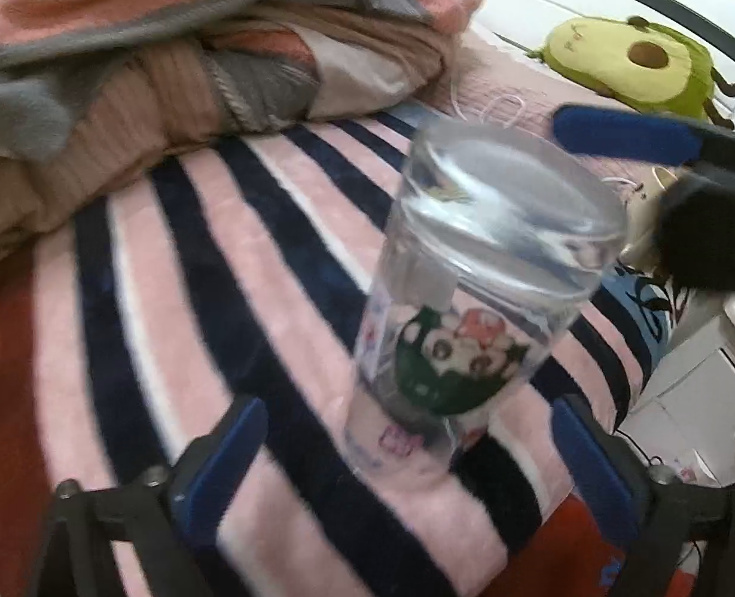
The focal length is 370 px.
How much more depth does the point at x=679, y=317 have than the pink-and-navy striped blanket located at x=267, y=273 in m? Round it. about 0.11 m
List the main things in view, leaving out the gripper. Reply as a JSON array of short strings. ["clear cup with a cartoon picture", "striped blanket", "bunched-up bedding", "avocado plush toy", "white cord"]
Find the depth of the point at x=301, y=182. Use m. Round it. about 0.28 m
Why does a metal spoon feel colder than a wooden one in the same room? Metal conducts heat away from your hand faster than wood does.
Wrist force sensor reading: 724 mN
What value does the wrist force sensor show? 724 mN
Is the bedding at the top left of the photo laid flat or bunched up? Bunched up
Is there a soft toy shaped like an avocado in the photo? Yes, there is.
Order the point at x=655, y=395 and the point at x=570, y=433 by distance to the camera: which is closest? the point at x=570, y=433
